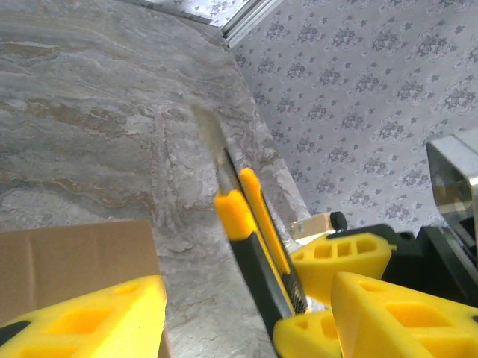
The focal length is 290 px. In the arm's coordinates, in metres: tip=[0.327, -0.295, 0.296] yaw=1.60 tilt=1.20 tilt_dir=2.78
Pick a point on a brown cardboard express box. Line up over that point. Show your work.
Brown cardboard express box: at (50, 265)
Spot straight below the gripper: (26, 342)
Gap right in the image: about -0.034 m (as if seen from straight overhead; perspective puts the point's pixel right of the landing spot)
Gap up in the image: about 0.025 m
Image right, in the arm's axes = (cos(yaw), sin(yaw)) = (cos(1.60), sin(1.60)) = (-0.029, 1.000)
Image up, in the arm's axes = (-sin(yaw), cos(yaw)) = (-1.000, -0.029)
Move = gap right * image right + gap up * image up = -0.034 * (-0.029, 1.000) + 0.025 * (-1.000, -0.029) = (-0.024, -0.035) m
Goal = tip + move = (0.327, -0.295) + (-0.024, -0.035) = (0.303, -0.330) m
Length of the move = sqrt((-0.024)^2 + (-0.035)^2) = 0.042 m
Already lined up (within 0.02 m)? 0.042 >= 0.02, so no
